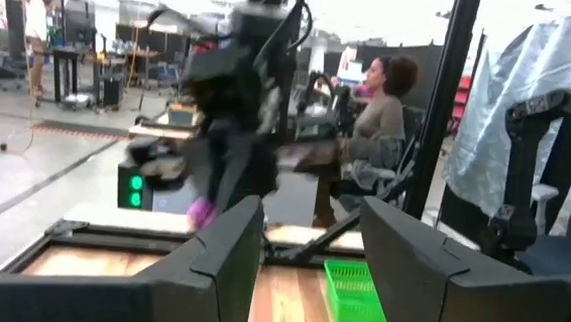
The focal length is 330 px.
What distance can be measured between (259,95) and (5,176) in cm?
344.3

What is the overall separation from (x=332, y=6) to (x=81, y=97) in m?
4.275

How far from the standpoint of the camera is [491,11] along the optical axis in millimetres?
3501

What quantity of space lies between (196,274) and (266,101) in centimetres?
24.6

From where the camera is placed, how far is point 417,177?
661 millimetres

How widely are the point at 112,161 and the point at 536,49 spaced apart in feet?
12.490

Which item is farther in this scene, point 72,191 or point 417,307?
point 72,191

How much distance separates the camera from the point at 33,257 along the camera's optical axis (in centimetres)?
59.9

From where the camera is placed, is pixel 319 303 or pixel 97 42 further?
pixel 97 42

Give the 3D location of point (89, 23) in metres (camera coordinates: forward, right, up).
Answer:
(4.996, -3.049, 2.135)

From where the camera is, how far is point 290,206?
1667 millimetres

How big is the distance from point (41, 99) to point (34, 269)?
6062mm

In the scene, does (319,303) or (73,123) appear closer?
(319,303)

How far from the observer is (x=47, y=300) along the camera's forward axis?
35 mm

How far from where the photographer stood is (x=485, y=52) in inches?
102.95

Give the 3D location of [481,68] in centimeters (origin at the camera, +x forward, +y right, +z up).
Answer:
(264.4, 160.8, 76.2)

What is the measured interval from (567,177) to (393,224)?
2.473 meters

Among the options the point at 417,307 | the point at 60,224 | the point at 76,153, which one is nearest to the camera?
the point at 417,307

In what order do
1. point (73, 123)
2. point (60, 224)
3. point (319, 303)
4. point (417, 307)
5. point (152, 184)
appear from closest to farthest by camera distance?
point (417, 307) < point (152, 184) < point (319, 303) < point (60, 224) < point (73, 123)

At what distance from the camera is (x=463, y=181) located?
272.8 cm

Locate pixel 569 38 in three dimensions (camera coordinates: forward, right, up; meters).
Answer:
(1.927, 1.703, 0.733)

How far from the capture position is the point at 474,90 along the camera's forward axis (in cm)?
270.6

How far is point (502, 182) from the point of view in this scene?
2312 millimetres
